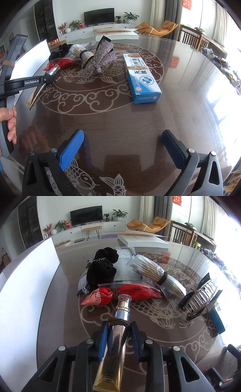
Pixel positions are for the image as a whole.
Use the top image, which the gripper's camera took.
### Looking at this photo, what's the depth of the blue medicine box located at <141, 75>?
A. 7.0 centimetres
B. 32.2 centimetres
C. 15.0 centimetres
C. 15.0 centimetres

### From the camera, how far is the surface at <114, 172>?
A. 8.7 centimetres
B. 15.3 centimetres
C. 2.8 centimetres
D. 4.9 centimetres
A. 8.7 centimetres

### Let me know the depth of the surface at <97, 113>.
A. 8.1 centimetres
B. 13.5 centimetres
B. 13.5 centimetres

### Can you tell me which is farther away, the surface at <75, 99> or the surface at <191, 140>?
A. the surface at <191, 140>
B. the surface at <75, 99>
B. the surface at <75, 99>

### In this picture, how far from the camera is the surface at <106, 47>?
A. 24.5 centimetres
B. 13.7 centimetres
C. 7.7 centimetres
B. 13.7 centimetres

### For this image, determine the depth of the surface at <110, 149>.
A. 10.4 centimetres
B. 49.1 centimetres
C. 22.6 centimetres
A. 10.4 centimetres

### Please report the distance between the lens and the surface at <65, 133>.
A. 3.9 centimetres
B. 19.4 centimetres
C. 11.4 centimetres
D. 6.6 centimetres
C. 11.4 centimetres

